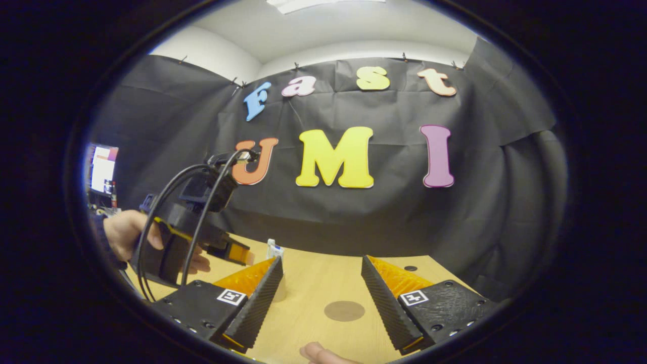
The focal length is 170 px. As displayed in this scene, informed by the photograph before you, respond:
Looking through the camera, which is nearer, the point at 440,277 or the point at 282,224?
the point at 440,277

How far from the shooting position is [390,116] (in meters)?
0.684

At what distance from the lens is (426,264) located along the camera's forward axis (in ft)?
1.713

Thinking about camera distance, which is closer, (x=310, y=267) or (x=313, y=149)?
(x=310, y=267)

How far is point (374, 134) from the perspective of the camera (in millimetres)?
694

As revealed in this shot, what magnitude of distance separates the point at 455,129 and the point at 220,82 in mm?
1762

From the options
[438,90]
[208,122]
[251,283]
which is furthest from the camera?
[208,122]

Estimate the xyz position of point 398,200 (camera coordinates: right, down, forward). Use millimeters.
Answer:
(310, 70, 629)

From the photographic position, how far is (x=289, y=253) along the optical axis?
68.0 cm

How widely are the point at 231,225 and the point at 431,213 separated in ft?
3.618

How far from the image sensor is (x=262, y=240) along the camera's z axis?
80.6 cm

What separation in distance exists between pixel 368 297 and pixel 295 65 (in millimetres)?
1600

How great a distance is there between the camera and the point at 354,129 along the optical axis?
0.728m

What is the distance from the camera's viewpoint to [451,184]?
0.541m

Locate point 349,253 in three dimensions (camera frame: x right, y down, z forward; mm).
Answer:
(117, 358, 697)

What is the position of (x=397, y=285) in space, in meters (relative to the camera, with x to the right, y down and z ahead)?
(0.049, 0.076, 0.082)

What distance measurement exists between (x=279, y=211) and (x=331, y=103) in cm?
71.7

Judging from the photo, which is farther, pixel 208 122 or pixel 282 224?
pixel 208 122

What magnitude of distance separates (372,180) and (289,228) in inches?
18.45

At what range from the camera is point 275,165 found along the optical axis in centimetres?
83.9

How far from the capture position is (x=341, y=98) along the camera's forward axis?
788mm

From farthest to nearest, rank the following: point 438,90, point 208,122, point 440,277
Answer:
point 208,122, point 438,90, point 440,277

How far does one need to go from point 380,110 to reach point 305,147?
1.473 feet
